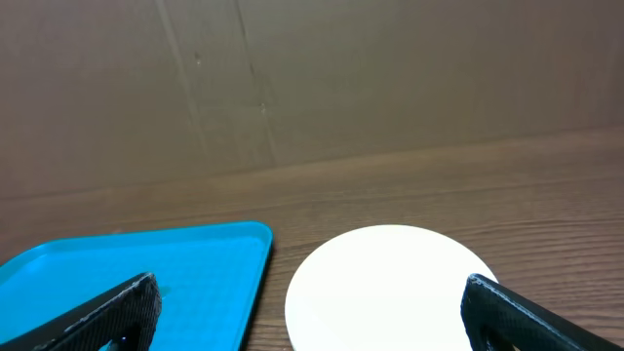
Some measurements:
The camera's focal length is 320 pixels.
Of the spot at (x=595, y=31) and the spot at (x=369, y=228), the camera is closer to the spot at (x=369, y=228).
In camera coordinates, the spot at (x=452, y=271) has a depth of thirty-one centimetres.
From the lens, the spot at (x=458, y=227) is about thirty-seven centimetres away.
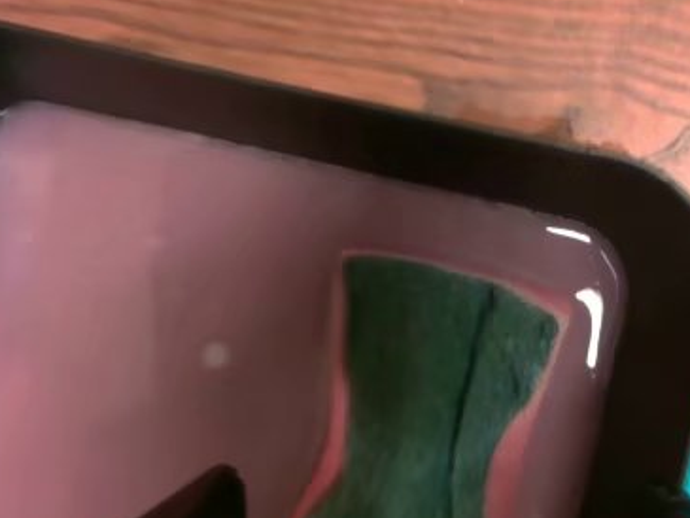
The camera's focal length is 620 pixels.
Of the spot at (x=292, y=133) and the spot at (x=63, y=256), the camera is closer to the spot at (x=292, y=133).
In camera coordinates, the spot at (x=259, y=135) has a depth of fifteen centimetres.
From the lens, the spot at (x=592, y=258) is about fourteen centimetres away.
